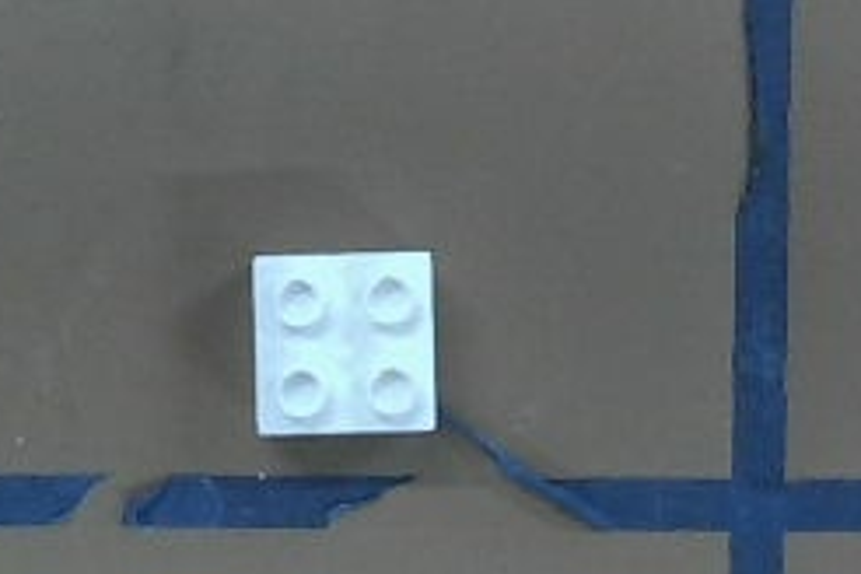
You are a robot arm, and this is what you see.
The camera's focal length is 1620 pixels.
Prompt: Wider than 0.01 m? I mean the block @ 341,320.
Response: Yes.

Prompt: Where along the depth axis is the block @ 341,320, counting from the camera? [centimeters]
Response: Maybe 28.3 cm.

